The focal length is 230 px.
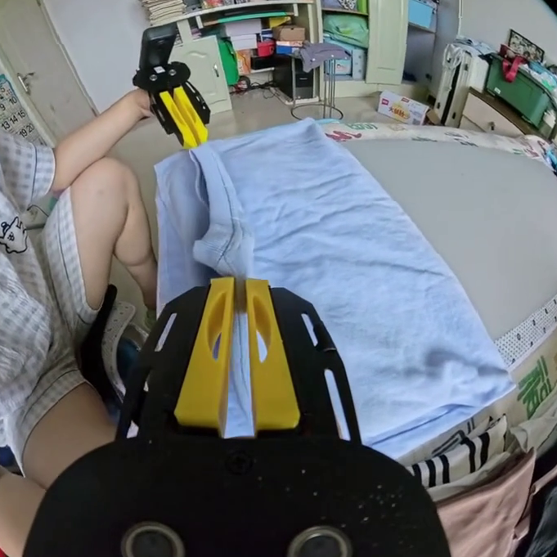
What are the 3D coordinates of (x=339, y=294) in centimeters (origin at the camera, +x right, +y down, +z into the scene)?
(6.8, 1.8, 25.1)

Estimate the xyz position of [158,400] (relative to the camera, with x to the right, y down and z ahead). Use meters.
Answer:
(-0.035, 0.037, 0.057)

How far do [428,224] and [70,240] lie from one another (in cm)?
57.1

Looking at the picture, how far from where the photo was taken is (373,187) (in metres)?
0.337

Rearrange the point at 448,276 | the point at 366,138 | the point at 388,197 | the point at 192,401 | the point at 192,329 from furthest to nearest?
the point at 366,138 > the point at 388,197 > the point at 448,276 > the point at 192,329 > the point at 192,401

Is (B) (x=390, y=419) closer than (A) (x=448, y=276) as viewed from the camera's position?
Yes

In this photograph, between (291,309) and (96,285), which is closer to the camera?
(291,309)

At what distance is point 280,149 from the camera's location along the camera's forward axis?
0.395 m

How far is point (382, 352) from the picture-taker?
0.722 feet

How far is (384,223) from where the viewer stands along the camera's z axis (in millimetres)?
300

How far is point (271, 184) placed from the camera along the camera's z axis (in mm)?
338

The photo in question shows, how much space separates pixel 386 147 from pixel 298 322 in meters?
0.481

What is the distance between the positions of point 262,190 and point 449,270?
0.280 m

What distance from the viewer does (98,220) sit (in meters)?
0.310

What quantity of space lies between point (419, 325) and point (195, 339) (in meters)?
0.242

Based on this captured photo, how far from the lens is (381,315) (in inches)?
9.41

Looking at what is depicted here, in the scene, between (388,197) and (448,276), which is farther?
(388,197)

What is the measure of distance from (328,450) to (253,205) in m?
0.306

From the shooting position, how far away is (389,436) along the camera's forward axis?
0.182 meters

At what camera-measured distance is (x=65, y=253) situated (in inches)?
11.33

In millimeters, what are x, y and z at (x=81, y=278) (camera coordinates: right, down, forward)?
(-345, -3, 314)

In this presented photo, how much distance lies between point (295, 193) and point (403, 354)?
0.252 metres

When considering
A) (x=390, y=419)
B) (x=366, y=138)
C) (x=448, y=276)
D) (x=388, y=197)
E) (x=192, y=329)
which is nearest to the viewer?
(x=192, y=329)
